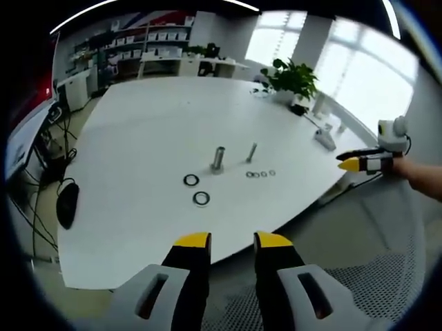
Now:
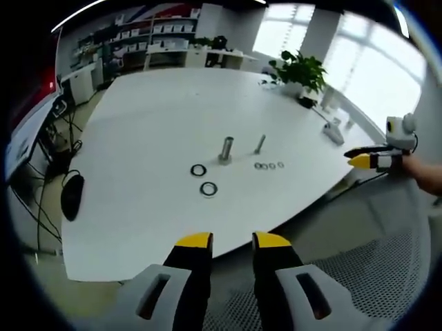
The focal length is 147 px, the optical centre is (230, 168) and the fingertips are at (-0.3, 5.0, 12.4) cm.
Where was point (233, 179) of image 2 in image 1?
[226, 188]
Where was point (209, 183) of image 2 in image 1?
[202, 192]
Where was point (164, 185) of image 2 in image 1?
[158, 194]
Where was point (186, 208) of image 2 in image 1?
[179, 217]
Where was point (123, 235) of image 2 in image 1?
[117, 242]
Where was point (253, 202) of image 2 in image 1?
[246, 210]
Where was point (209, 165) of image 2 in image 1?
[201, 174]
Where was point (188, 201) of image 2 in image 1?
[181, 209]
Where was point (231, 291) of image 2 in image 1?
[227, 297]
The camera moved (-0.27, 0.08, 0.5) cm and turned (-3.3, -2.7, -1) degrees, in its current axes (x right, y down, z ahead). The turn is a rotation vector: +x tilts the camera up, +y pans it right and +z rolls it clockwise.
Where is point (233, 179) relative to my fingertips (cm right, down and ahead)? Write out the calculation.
Match in image 1: (226, 188)
Lens distortion: small
Without the rotation = (226, 188) rotated by (3.3, 2.7, 1) degrees = (233, 179)
Shift in x = 233 - 233 = 0 px, too small to triangulate
Depth ~ 31.9 cm
Right of the camera = (x - centre x) * depth / focal length = (233 - 230) * 31.9 / 147 = 0.7 cm
Down from the camera = (y - centre y) * depth / focal length = (179 - 168) * 31.9 / 147 = 2.4 cm
Offset = (right, down, depth) - fingertips = (0.7, 2.4, 31.9) - (-0.3, 5.0, 12.4) = (1.0, -2.6, 19.5) cm
If I closed now, would that point be between the fingertips? no
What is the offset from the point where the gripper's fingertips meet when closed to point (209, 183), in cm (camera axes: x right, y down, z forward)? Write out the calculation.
Match in image 1: (202, 192)
Lens distortion: small
Without the rotation = (202, 192) rotated by (3.3, 2.7, 1) degrees = (209, 183)
Shift in x = 209 - 209 = 0 px, too small to triangulate
Depth ~ 29.8 cm
Right of the camera = (x - centre x) * depth / focal length = (209 - 230) * 29.8 / 147 = -4.3 cm
Down from the camera = (y - centre y) * depth / focal length = (183 - 168) * 29.8 / 147 = 3.0 cm
Offset = (right, down, depth) - fingertips = (-4.3, 3.0, 29.8) - (-0.3, 5.0, 12.4) = (-4.0, -2.0, 17.4) cm
If I closed now, would that point be between the fingertips? no
